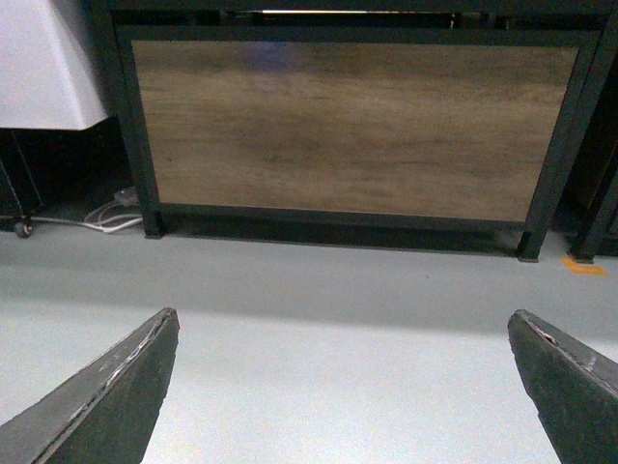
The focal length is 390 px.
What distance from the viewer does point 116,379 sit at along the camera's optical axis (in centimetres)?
7.2

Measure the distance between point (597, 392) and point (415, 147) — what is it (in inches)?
34.37

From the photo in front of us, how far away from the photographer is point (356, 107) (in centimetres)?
85.5

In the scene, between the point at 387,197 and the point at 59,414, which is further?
the point at 387,197

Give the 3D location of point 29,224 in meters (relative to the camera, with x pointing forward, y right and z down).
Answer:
(1.215, -0.893, -0.038)

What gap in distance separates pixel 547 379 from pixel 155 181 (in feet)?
3.467

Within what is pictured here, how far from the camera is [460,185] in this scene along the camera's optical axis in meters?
0.929

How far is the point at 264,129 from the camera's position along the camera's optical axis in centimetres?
90.2

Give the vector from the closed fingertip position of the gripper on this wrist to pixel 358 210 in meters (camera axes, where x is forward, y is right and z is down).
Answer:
(0.892, 0.120, -0.090)

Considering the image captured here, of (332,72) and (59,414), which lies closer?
(59,414)

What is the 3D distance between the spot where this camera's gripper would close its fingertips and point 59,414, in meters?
0.062

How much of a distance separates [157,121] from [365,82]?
0.496 m

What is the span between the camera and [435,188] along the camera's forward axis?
93.8 centimetres

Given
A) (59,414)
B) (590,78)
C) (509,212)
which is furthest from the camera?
(509,212)

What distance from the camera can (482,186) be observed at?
0.925m

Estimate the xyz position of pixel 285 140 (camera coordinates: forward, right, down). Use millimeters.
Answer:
(910, -56, -227)

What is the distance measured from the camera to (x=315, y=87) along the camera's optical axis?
2.758ft

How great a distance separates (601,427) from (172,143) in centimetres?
99.3

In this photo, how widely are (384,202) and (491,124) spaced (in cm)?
29.7

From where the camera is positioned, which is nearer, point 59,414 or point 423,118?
point 59,414

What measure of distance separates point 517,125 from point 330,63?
43.3 cm

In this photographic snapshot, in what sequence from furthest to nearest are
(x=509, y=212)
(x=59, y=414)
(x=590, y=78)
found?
(x=509, y=212) > (x=590, y=78) > (x=59, y=414)

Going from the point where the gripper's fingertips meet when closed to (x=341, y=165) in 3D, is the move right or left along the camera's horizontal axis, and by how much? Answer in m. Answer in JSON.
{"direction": "right", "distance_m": 0.070}

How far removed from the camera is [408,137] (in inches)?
34.67

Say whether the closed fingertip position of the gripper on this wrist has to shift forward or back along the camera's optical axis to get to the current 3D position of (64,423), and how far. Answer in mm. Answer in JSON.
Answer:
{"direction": "back", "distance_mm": 38}

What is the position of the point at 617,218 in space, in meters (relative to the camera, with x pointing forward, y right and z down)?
(0.996, 0.807, -0.046)

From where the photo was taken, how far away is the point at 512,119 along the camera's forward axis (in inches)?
33.02
